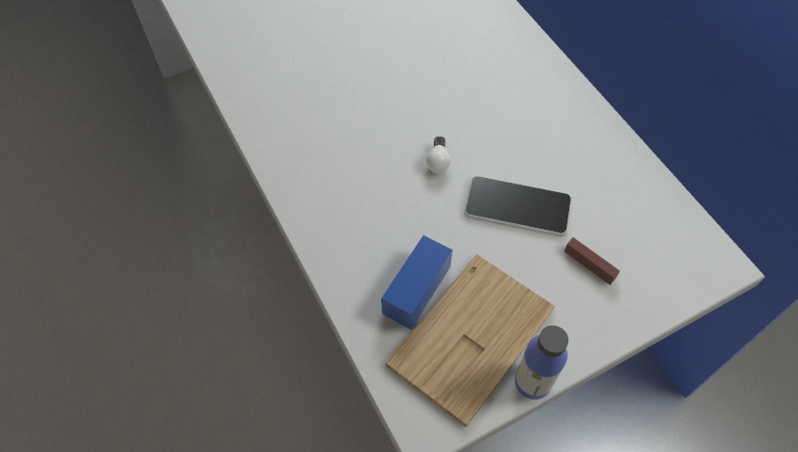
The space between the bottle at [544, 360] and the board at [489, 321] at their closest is 0.008 m.
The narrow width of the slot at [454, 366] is 0.031 m.
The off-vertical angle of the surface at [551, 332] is 90 deg.
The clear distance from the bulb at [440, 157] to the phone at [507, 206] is 0.035 m.
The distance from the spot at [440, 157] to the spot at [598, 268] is 0.257 m.
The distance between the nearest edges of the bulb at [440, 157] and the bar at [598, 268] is 0.195 m.
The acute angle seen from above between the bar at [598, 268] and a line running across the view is 43 deg.
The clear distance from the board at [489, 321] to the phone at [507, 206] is 0.057 m.
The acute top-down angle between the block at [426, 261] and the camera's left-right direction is 59 deg.
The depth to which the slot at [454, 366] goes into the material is 0.005 m.
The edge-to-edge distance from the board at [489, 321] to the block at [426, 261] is 0.004 m.
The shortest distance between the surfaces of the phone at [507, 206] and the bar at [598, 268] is 0.014 m.
